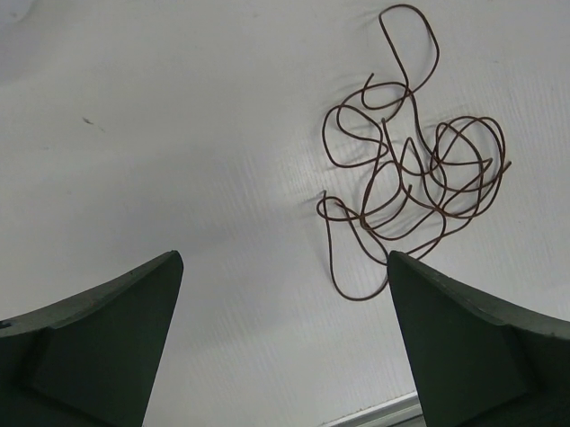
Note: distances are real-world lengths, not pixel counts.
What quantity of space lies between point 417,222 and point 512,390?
20.7cm

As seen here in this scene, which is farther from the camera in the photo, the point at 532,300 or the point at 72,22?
the point at 532,300

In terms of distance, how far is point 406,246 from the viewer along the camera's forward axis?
0.265m

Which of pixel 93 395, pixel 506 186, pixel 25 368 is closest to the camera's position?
pixel 25 368

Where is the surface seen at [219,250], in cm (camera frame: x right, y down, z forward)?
(-4.9, 2.7, 25.5)

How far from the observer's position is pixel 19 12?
228 millimetres

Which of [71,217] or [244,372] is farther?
[244,372]

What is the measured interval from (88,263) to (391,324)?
0.232 m

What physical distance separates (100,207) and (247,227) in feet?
0.344

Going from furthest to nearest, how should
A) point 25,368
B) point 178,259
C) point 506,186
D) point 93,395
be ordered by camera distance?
point 506,186
point 178,259
point 93,395
point 25,368

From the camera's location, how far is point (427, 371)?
10.7 cm

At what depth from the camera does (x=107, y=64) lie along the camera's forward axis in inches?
9.30

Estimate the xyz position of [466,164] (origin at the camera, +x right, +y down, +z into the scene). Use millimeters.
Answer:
(132, -36, 259)

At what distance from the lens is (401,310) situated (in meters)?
0.132

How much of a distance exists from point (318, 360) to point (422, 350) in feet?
0.573

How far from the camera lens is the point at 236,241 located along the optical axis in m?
0.255

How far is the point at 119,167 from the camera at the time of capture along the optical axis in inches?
9.60

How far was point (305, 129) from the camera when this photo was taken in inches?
9.86

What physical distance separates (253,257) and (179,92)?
0.127 meters

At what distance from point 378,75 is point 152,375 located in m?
0.231

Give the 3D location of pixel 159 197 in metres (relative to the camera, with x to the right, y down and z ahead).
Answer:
(-0.091, -0.011, 0.248)

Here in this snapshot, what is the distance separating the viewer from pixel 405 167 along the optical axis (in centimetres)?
25.8

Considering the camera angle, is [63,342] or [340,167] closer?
[63,342]
